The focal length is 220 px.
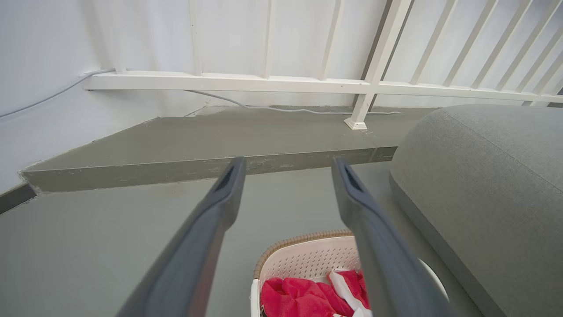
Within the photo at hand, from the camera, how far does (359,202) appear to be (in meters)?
0.079

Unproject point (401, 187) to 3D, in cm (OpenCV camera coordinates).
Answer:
(32.2, 9.5, 57.1)

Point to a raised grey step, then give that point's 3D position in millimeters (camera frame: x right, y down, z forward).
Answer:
(197, 141), at (-258, -35, 667)

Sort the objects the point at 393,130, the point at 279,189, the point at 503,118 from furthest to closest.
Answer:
the point at 393,130 → the point at 279,189 → the point at 503,118

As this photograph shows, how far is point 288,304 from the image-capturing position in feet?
1.083

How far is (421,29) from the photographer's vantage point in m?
0.870

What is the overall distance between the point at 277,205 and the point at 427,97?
3.386ft

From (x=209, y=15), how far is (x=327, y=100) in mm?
580

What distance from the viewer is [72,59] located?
474 millimetres

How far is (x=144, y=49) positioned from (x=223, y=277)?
64.8cm

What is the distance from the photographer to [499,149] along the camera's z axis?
0.383 m

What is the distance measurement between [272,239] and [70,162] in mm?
548

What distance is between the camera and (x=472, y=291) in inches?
16.35

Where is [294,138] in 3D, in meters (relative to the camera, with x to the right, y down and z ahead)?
(0.045, -0.050, 0.751)

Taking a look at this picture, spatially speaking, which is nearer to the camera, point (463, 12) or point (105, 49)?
point (105, 49)

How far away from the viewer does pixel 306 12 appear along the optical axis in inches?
31.21

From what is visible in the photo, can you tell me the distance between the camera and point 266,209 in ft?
1.929

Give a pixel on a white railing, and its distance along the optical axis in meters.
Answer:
(228, 81), 0.620 meters
